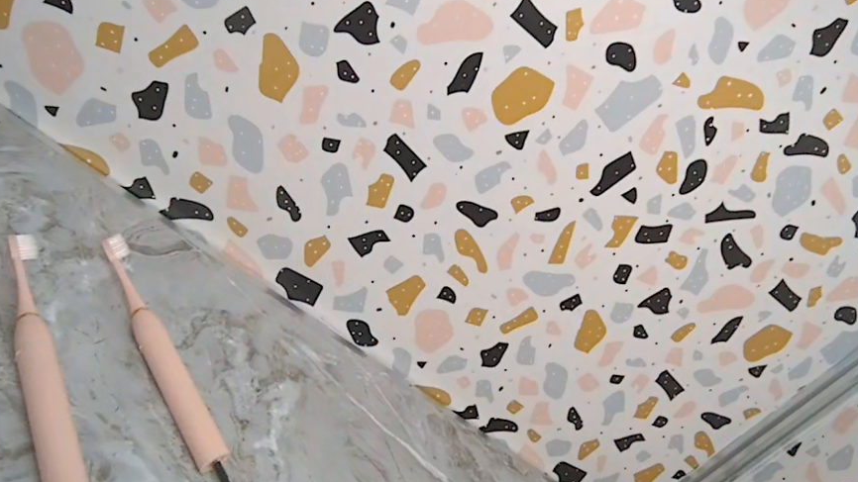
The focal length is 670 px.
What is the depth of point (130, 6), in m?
0.615
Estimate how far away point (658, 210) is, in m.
0.796
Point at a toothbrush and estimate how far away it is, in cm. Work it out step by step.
Pixel: (189, 410)
Opposite edges: (105, 241), (217, 466)
Size in the image = √((217 − 105)² + (466 − 241)²) = 251 px
True size ≈ 20.8 cm
Distance from the camera = focal length × true size ÷ size in the image = 670 × 20.8 ÷ 251 = 55.5 cm
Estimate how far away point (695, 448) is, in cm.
99.2
